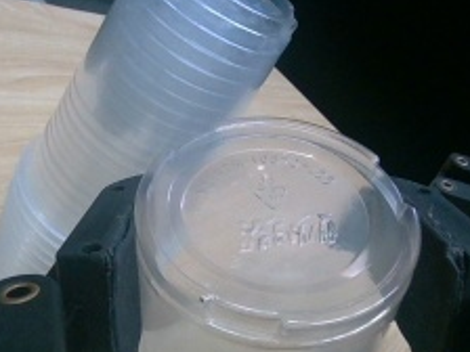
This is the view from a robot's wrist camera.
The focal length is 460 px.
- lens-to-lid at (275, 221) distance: 0.091 m
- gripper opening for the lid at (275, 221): 0.052 m
